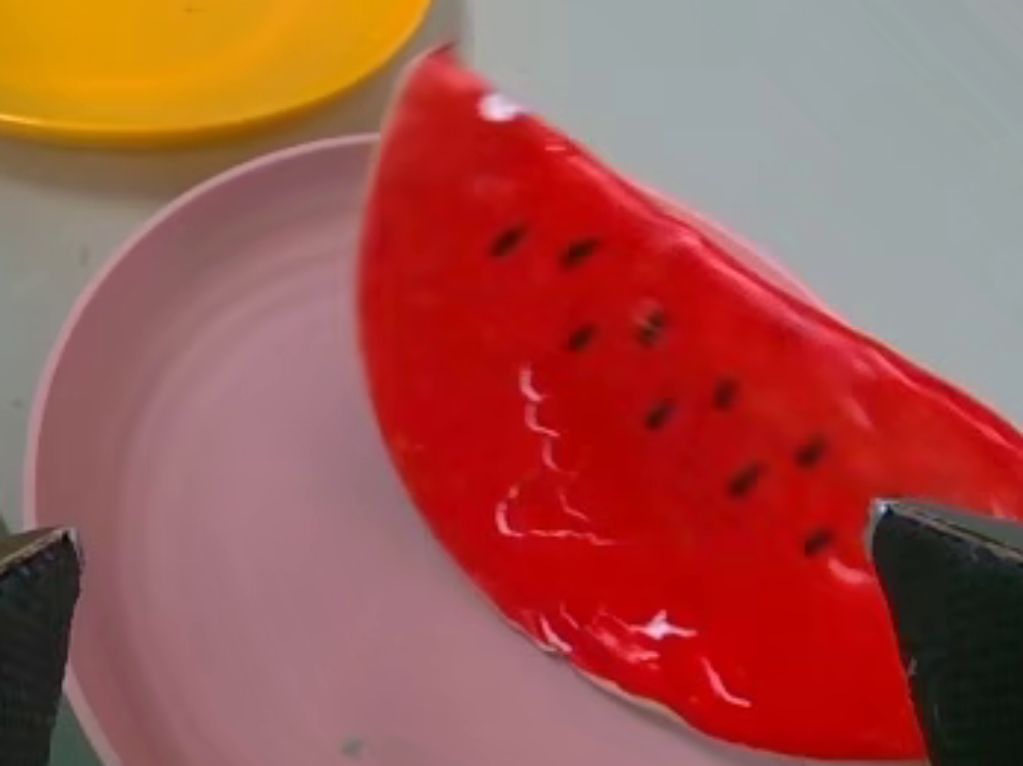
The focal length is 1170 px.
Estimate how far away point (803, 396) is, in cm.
19.6
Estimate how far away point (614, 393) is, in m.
0.210
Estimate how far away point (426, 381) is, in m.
0.221
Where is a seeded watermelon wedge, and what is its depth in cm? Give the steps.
Pixel: (638, 434)
Endpoints: (608, 684), (843, 324)
Apparent size = √((843 − 608)² + (684 − 324)²) = 430 px
Real size ≈ 7.8 cm
Depth = focal length × real size ÷ apparent size = 1170 × 7.8 ÷ 430 = 21.2 cm
